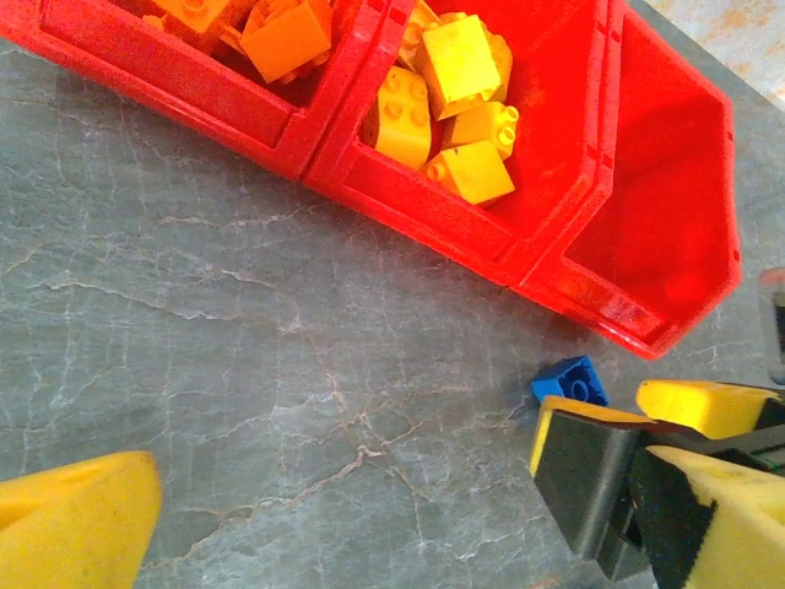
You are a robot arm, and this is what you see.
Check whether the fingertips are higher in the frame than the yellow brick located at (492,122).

No.

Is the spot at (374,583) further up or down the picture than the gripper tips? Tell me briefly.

In the picture, the spot at (374,583) appears further down.

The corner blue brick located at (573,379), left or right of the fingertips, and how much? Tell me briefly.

About 4.1 inches right, I think.

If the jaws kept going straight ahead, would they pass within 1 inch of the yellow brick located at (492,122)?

No.

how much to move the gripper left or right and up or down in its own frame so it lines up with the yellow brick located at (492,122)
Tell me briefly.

Move the gripper 2.2 inches right and 1.6 inches up.

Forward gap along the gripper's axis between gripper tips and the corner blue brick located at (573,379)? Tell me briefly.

The corner blue brick located at (573,379): 6.4 inches.

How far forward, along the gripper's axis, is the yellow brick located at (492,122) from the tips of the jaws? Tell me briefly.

About 8.7 inches, forward only.

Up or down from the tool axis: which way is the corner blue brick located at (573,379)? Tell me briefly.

It's down.

